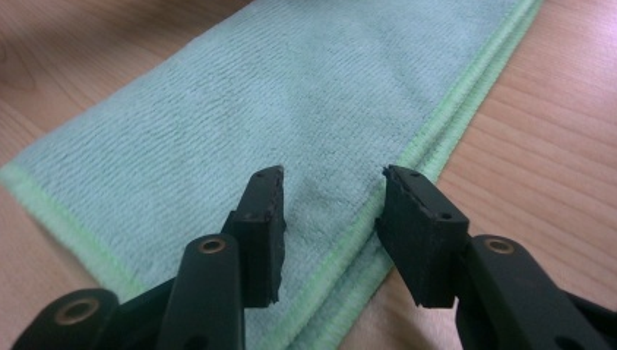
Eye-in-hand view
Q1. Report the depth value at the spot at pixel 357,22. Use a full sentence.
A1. The depth at the spot at pixel 357,22 is 16.6 cm.

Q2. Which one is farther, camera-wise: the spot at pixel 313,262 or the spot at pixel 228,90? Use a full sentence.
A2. Of the two, the spot at pixel 313,262 and the spot at pixel 228,90, the farther is the spot at pixel 228,90.

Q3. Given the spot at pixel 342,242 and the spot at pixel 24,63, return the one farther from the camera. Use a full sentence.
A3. Given the spot at pixel 342,242 and the spot at pixel 24,63, the farther one from the lens is the spot at pixel 24,63.

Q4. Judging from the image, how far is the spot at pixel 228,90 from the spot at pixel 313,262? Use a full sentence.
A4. The estimated distance from the spot at pixel 313,262 to the spot at pixel 228,90 is 9.0 cm.

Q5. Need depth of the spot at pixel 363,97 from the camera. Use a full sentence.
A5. Measured from the camera, the spot at pixel 363,97 is 13.1 cm away.

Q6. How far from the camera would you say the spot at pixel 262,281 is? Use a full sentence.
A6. The camera sees the spot at pixel 262,281 at a depth of 7.2 cm.

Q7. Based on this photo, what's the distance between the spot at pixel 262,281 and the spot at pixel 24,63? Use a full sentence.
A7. distance from the spot at pixel 262,281 to the spot at pixel 24,63 is roughly 20.4 cm

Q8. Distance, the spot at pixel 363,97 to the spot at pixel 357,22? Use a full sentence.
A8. The straight-line distance between the spot at pixel 363,97 and the spot at pixel 357,22 is 5.9 cm.

